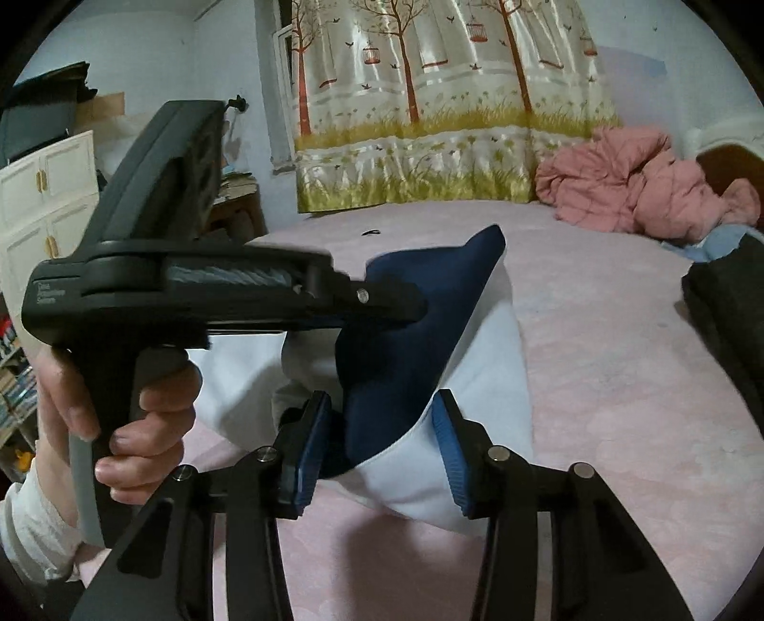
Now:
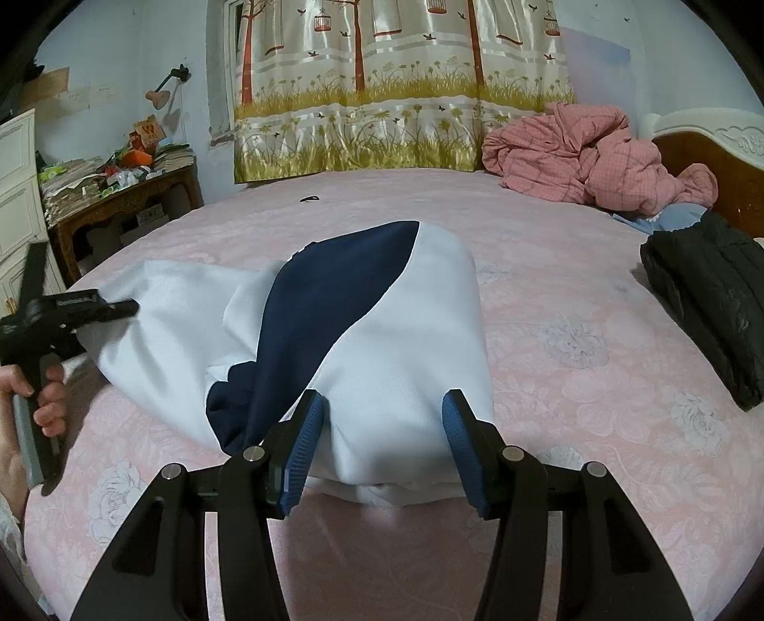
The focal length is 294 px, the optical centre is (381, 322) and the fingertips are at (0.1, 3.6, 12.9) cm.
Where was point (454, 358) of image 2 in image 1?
[491, 388]
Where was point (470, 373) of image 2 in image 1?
[506, 405]
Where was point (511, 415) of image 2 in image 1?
[537, 446]
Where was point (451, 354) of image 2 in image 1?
[488, 384]
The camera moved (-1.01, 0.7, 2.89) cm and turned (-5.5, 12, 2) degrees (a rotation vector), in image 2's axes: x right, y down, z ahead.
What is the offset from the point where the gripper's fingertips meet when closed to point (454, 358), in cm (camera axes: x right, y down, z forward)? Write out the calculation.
Same point in image 1: (491, 388)
Lens distortion: too large to triangulate
Estimated depth ~ 13.7 cm
Right of the camera = (x - centre x) * depth / focal length = (454 - 381) * 13.7 / 294 = 3.4 cm
Down from the camera = (y - centre y) * depth / focal length = (358 - 322) * 13.7 / 294 = 1.7 cm
From the fingertips = (right, down, depth) - fingertips = (3.4, 1.7, 13.7) - (0.1, 3.6, 12.9) = (3.3, -1.9, 0.8) cm
Would closing now pinch that exact spot? maybe
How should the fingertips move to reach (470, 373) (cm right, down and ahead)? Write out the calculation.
Same point in image 1: (506, 405)
Lens distortion: too large to triangulate
Estimated depth ~ 13.3 cm
Right of the camera ~ 4.2 cm
Down from the camera ~ 2.4 cm
From the fingertips = (right, down, depth) - fingertips = (4.2, 2.4, 13.3) - (0.1, 3.6, 12.9) = (4.1, -1.2, 0.4) cm
Would closing now pinch that exact spot? maybe
